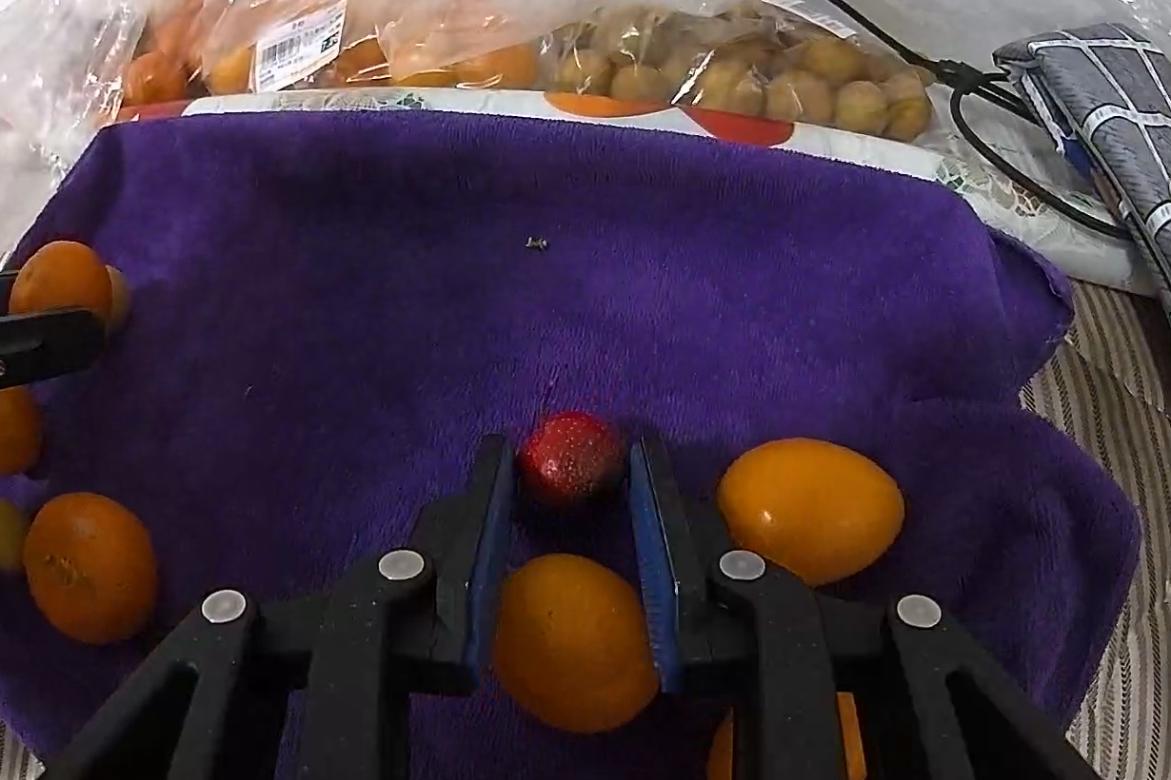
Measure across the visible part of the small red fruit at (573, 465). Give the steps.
True size ~ 1.8 cm
Endpoints: (549, 417), (589, 497)
Apparent size = sqrt((589 - 549)**2 + (497 - 417)**2) = 89 px
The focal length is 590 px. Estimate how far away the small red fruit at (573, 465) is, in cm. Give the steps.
Distance = focal length * true size / apparent size = 590 * 1.8 / 89 = 11.9 cm
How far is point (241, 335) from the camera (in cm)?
16.2
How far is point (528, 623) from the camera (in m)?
0.091
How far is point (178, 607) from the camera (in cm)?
11.1
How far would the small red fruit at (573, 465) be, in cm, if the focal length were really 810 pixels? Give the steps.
Distance = focal length * true size / apparent size = 810 * 1.8 / 89 = 16.4 cm
